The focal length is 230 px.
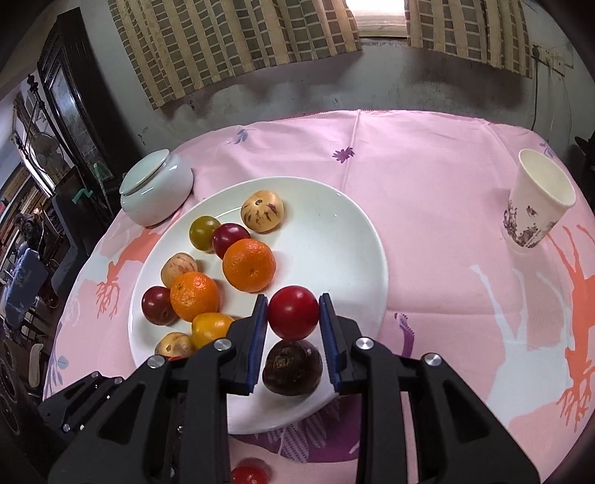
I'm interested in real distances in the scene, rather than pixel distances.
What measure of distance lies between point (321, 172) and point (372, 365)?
0.244 m

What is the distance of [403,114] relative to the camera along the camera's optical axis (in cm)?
31.9

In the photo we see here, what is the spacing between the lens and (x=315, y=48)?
50.2cm

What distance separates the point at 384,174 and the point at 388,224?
75 millimetres

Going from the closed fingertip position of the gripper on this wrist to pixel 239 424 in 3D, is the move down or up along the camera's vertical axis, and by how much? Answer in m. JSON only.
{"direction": "down", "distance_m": 0.082}

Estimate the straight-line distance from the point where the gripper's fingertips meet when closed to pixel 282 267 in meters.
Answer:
0.085

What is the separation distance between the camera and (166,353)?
0.148 m

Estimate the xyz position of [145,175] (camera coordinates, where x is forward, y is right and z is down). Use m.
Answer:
(0.276, -0.221, -0.099)

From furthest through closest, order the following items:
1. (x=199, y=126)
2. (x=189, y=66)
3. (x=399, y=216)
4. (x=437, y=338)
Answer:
(x=199, y=126), (x=189, y=66), (x=399, y=216), (x=437, y=338)

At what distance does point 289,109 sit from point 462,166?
76.2 centimetres

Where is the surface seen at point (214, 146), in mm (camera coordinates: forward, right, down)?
(410, -162, -193)

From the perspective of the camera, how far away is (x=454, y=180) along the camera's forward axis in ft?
0.703

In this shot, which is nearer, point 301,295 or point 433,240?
point 301,295

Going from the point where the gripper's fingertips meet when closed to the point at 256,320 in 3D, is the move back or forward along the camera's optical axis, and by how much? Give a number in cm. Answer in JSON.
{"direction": "back", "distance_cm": 3.3}

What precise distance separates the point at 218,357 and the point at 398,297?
0.149 metres

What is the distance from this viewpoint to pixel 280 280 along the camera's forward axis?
20.4cm

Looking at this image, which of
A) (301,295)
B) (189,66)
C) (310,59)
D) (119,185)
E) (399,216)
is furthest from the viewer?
(119,185)

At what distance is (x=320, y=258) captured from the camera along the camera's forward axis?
20.5 centimetres

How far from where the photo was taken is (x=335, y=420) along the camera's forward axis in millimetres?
124

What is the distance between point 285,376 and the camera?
0.128 m

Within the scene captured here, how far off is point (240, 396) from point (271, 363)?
4.9 cm

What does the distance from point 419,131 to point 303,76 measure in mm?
613

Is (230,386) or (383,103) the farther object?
(383,103)

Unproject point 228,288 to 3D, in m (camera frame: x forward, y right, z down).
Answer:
(0.214, -0.064, 0.044)

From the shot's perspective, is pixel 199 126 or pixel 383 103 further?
pixel 199 126

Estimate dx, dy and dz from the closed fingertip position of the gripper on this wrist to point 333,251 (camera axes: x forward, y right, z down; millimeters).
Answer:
(74, 34, -29)

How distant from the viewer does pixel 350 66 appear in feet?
1.981
